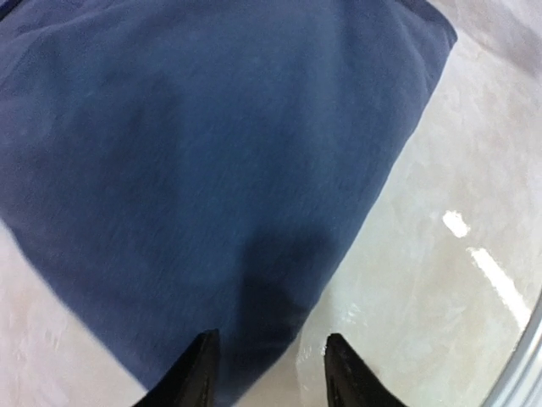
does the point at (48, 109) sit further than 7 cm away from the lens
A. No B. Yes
B. Yes
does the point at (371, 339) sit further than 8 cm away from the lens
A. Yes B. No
A. Yes
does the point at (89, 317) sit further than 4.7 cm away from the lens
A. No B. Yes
B. Yes
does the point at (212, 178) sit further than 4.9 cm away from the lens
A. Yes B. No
A. Yes
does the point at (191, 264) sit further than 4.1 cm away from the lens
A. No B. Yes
B. Yes
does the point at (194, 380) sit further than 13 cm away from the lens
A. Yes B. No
B. No
